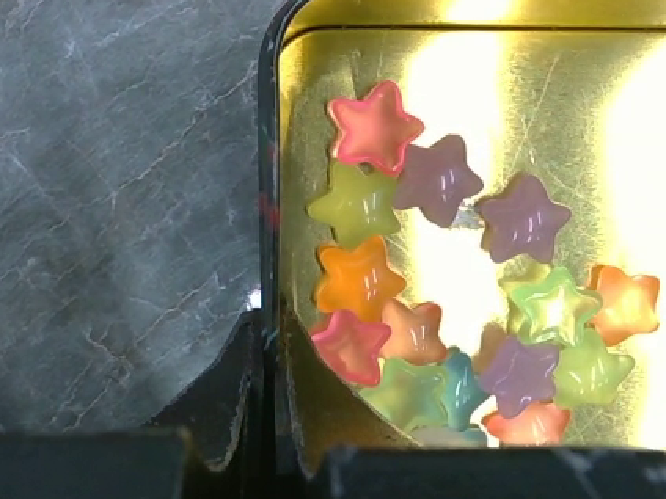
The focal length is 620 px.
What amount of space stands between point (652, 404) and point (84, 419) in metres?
0.174

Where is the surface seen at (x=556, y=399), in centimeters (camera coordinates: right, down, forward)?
(5.7, 3.8, 16.2)

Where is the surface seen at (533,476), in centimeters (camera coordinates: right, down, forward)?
(1.1, 1.2, 3.4)

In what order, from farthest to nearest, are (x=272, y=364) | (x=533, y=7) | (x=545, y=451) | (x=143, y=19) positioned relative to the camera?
1. (x=143, y=19)
2. (x=533, y=7)
3. (x=272, y=364)
4. (x=545, y=451)

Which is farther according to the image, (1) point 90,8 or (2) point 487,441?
(1) point 90,8

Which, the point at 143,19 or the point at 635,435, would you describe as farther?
the point at 143,19

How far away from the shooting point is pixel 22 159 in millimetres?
203

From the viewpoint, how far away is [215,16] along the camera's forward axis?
20.0cm

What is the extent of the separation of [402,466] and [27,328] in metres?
0.204

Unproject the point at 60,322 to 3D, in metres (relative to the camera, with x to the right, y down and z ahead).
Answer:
(-0.094, 0.025, 0.204)

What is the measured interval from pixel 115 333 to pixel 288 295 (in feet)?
0.273

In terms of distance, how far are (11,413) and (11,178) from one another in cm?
8.2

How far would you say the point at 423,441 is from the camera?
0.156 m

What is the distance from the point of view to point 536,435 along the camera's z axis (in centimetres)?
16.2

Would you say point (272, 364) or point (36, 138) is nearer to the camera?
point (272, 364)

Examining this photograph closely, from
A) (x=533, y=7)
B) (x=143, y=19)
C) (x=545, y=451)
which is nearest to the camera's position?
(x=545, y=451)

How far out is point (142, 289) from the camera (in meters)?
0.203

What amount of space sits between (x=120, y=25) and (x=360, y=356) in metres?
0.137

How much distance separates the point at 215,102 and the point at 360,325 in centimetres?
9.4

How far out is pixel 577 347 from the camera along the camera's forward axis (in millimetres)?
162

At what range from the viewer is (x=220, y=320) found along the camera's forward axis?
203 millimetres

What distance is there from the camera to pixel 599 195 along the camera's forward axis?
0.526ft

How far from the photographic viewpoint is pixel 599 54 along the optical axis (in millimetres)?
159
